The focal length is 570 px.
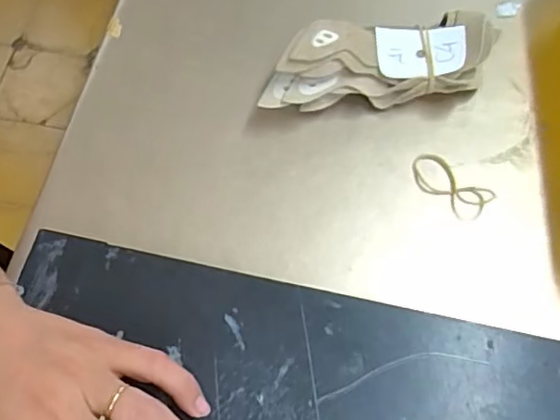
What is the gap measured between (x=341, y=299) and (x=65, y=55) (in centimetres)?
121.3

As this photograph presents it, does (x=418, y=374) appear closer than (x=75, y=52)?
Yes

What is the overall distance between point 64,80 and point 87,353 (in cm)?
115.5

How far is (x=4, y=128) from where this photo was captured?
1.237 meters

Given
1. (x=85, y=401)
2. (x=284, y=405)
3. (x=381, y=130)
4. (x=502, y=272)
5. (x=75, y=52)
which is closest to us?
(x=85, y=401)

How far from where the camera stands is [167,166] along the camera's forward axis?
1.185ft

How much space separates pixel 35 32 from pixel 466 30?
131.0 cm

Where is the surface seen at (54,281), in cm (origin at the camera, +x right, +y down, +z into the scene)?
(-12.1, 3.9, 29.9)

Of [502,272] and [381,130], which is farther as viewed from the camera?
[381,130]

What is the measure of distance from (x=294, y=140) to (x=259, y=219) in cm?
6.1

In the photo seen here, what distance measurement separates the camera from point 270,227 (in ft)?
1.112

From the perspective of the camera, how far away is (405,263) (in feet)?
1.096

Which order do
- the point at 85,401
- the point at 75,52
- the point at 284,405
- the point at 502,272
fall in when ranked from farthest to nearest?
the point at 75,52 → the point at 502,272 → the point at 284,405 → the point at 85,401

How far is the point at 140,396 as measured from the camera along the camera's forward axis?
23.7 centimetres

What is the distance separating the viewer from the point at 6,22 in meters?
1.423

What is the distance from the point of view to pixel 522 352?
0.290 m

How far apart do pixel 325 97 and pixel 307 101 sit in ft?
0.041

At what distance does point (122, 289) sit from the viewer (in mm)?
300

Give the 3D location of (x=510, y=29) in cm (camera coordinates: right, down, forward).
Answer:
(15.3, -12.0, 40.9)

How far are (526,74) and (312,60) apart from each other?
5.80 inches

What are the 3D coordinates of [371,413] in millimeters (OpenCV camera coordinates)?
(44, 98, 274)

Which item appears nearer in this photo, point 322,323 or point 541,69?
point 322,323

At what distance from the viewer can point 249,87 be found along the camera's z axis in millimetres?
387
